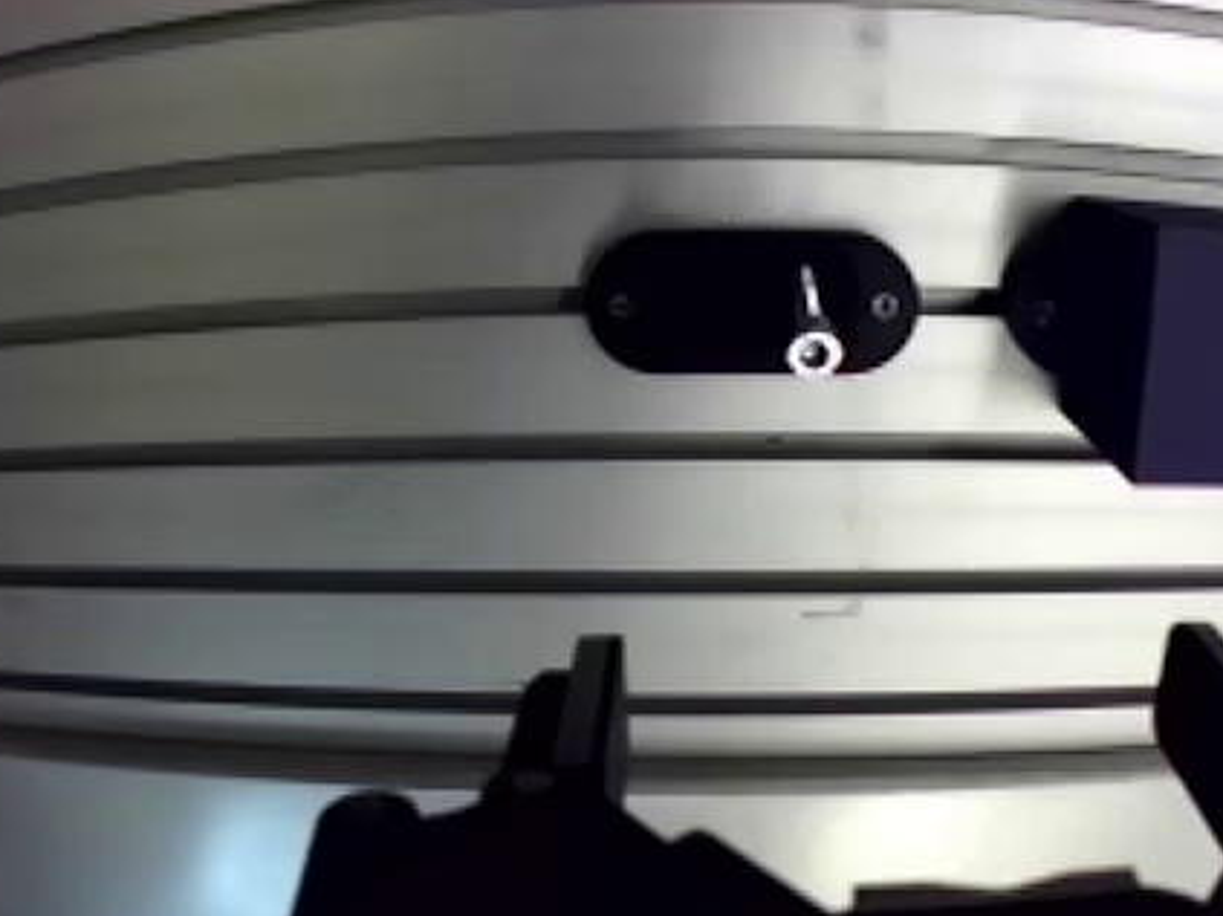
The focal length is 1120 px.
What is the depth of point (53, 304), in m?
0.349
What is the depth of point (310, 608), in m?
0.395
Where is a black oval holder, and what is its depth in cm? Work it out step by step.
Pixel: (683, 304)
Edge pixels: (579, 300), (920, 300)
Size in pixels = 920 - 579 = 341 px
True size ≈ 10.7 cm
Depth = focal length × true size / size in pixels = 1120 × 10.7 / 341 = 35.1 cm
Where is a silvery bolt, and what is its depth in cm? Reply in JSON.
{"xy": [816, 356], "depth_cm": 30.8}
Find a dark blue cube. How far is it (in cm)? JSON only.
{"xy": [1215, 339], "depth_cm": 28.2}
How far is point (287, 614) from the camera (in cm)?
39.6
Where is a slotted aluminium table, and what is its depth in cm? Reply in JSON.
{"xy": [351, 527], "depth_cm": 38.3}
